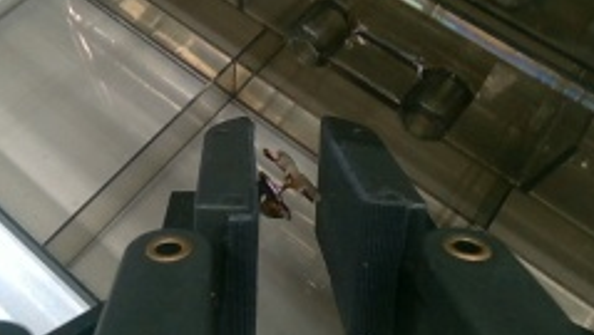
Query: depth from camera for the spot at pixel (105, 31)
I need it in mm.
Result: 156
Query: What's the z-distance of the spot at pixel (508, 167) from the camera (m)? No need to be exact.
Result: 0.11
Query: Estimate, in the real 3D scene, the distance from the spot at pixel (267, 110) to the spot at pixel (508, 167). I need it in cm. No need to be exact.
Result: 7
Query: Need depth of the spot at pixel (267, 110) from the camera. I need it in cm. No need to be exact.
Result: 15
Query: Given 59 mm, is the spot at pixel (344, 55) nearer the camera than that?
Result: No
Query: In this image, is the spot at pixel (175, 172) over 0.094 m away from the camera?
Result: Yes
